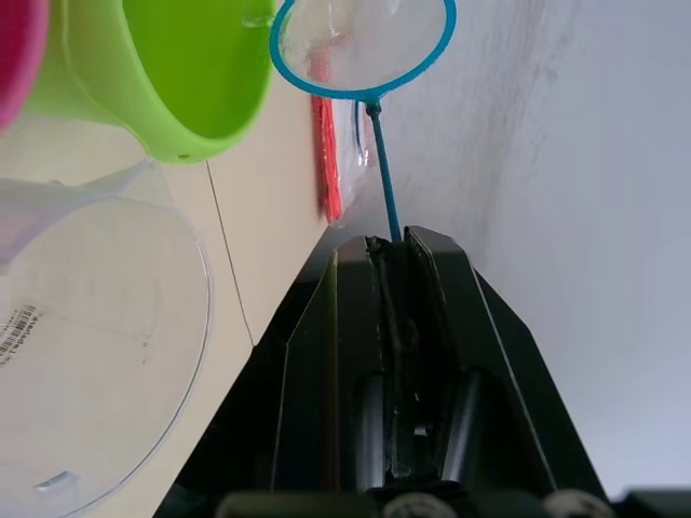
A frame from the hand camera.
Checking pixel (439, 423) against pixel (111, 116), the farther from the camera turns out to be pixel (111, 116).
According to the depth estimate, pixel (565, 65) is 24.5 inches from the camera.
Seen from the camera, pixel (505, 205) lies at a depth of 30.6 inches.
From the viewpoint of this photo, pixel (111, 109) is 5.9 inches away.
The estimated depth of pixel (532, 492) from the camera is 2.3 inches.
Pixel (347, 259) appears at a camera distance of 3.0 inches.
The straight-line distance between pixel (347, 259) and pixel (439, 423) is 1.2 inches.
